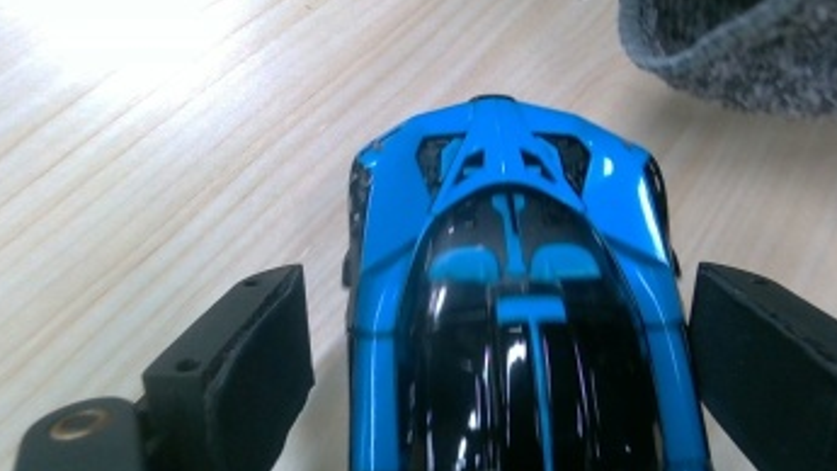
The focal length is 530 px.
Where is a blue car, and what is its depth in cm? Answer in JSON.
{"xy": [530, 438], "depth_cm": 7.0}
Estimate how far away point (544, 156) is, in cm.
8.9
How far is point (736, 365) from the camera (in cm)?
7.6
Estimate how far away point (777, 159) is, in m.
0.147
